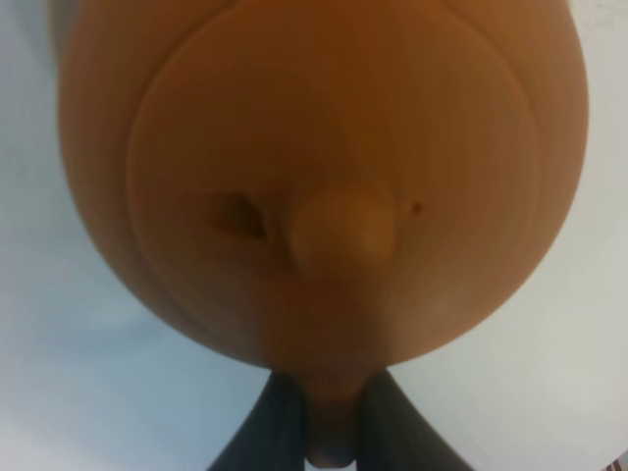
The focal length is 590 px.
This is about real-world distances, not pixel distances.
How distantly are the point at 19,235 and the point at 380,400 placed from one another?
0.14 meters

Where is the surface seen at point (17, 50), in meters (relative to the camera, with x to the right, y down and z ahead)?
(-0.074, -0.046, 0.147)

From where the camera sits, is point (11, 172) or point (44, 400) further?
point (44, 400)

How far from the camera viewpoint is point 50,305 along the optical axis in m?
0.20

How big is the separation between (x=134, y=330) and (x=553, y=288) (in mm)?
147

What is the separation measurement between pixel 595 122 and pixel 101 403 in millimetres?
203

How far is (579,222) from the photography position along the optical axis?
0.614 ft

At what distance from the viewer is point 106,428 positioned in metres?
0.25

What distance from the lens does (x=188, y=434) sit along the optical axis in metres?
0.25

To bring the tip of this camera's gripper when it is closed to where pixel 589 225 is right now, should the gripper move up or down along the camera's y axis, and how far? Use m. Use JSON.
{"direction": "up", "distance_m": 0.035}

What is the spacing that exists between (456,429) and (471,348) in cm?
5.3

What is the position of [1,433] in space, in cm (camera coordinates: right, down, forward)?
(-13.2, 8.1, 25.0)

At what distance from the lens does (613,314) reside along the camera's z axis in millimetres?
215

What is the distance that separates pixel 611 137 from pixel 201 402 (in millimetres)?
175

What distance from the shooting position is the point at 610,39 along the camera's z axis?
0.488 ft

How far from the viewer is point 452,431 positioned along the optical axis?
0.855 ft

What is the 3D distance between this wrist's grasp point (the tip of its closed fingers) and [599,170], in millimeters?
106

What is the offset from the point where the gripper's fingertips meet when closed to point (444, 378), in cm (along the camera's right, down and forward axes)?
(4.6, 2.5, 11.4)

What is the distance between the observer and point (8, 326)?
21.2cm

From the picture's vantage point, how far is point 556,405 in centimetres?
24.8

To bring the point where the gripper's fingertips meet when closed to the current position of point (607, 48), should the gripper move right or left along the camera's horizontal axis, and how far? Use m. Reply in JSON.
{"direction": "right", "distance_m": 0.069}

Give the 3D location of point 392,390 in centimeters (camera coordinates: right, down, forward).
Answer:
(1.3, 2.7, 10.7)

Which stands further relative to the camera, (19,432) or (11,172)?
(19,432)

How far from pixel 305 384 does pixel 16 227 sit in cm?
12.5
